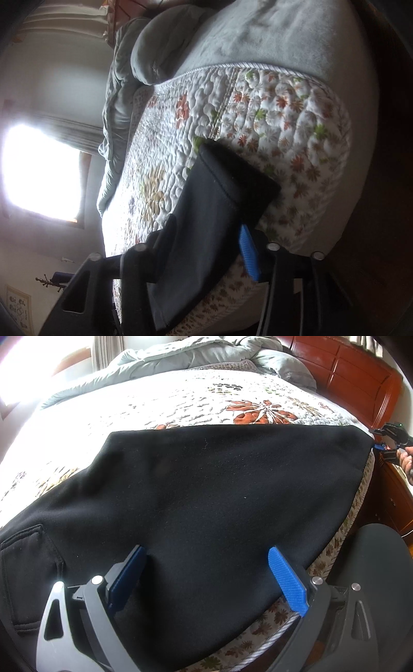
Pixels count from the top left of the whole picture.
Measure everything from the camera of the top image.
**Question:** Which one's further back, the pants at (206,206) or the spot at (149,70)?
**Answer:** The spot at (149,70)

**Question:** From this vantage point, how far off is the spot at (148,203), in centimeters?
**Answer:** 34.3 cm

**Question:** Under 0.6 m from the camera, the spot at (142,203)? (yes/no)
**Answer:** Yes

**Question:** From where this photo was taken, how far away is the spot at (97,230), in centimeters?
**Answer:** 218.2 cm

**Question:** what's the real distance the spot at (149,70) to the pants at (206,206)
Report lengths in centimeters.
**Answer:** 51.9 cm

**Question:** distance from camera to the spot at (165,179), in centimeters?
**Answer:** 28.9 cm

